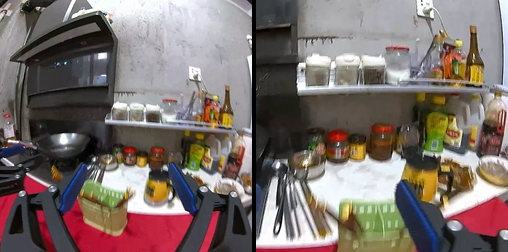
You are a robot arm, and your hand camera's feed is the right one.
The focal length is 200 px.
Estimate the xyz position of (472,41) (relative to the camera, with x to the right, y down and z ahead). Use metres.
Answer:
(0.417, -0.357, 0.768)

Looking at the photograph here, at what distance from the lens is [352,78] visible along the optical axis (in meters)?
0.627

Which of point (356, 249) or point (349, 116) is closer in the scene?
point (356, 249)

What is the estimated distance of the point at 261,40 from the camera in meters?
0.531

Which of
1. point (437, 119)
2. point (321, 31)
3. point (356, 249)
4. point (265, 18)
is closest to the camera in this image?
point (356, 249)

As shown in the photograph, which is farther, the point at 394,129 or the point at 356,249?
the point at 394,129

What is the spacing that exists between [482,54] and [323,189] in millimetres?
980

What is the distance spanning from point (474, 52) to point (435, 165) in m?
0.571

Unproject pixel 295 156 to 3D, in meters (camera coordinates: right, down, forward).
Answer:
(-0.285, 0.103, 0.624)

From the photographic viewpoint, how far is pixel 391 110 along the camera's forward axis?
0.809m

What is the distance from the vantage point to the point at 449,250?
71 mm

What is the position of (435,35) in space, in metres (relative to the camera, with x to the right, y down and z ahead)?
(0.227, -0.345, 0.722)

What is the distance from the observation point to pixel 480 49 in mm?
913

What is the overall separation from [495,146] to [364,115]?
0.580 metres

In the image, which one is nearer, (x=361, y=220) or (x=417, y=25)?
(x=361, y=220)

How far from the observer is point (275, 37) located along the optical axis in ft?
1.794

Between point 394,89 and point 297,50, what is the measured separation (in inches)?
13.36

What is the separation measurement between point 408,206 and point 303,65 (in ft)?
2.035

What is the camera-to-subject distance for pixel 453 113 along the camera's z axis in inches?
33.73

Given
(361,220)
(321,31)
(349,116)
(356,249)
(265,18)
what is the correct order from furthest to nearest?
(349,116) > (321,31) > (265,18) > (361,220) > (356,249)

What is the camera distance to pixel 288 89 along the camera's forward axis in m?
0.637

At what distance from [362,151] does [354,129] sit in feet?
0.307

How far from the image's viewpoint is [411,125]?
2.611 feet
